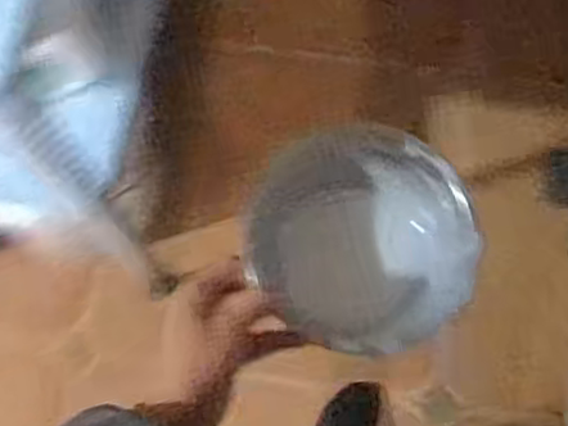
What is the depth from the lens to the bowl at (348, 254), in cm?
66.6
